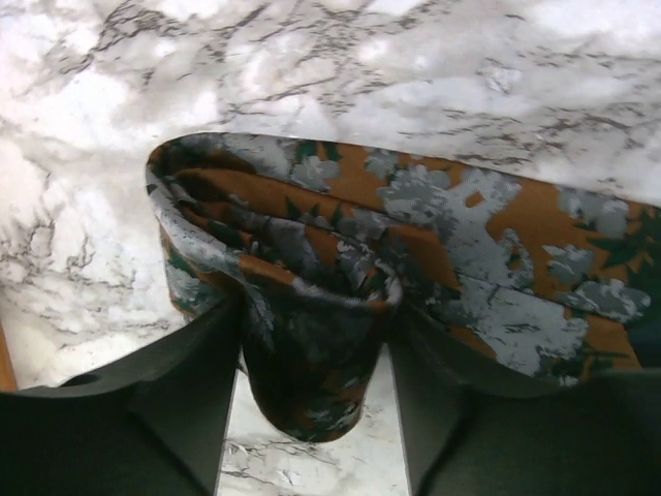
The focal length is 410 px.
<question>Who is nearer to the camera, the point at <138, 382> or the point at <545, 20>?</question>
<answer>point at <138, 382></answer>
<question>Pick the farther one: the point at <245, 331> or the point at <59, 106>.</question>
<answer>point at <59, 106></answer>
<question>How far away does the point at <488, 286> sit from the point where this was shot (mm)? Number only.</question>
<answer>132</answer>
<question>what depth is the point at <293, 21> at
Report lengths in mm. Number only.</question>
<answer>133</answer>
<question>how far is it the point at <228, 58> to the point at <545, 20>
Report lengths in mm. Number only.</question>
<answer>103</answer>
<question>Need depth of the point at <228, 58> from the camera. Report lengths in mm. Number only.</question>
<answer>146</answer>
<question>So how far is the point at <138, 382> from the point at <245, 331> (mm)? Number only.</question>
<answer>62</answer>
